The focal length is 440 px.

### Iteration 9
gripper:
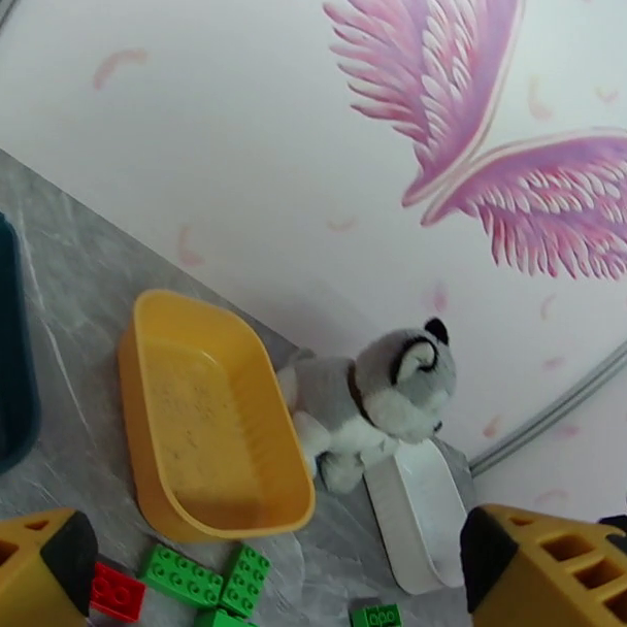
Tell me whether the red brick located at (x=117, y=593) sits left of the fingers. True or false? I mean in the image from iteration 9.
true


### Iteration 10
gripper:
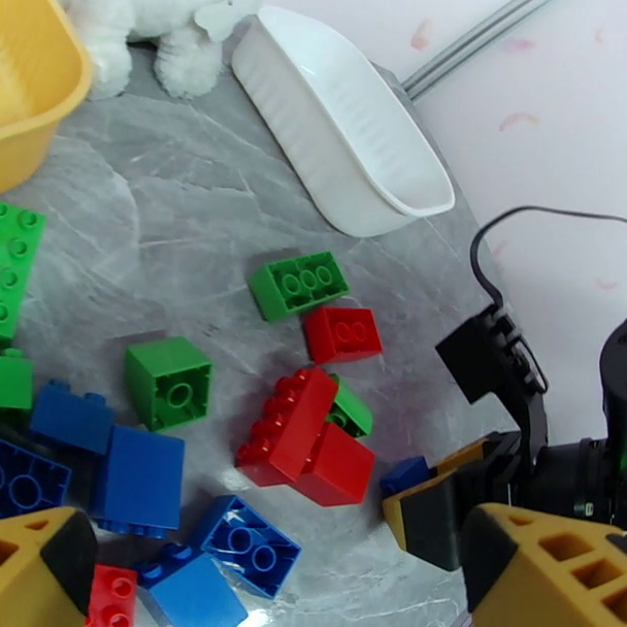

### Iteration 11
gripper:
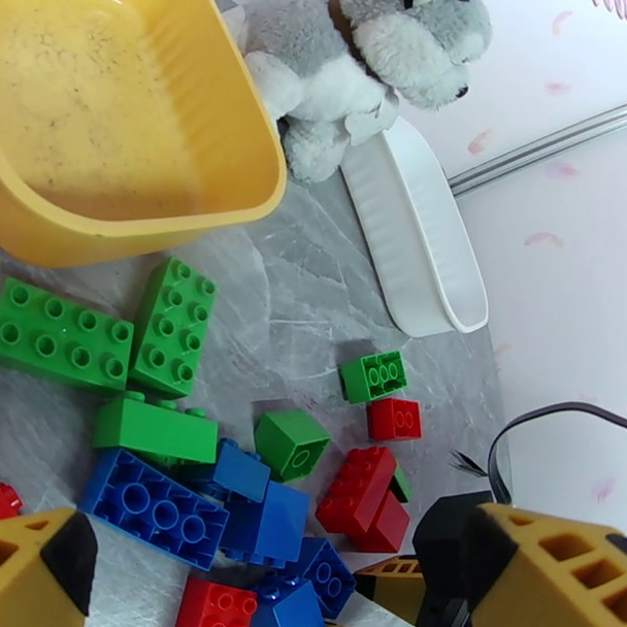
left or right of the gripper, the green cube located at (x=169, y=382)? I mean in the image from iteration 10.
left

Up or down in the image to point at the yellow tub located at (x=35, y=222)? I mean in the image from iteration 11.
up

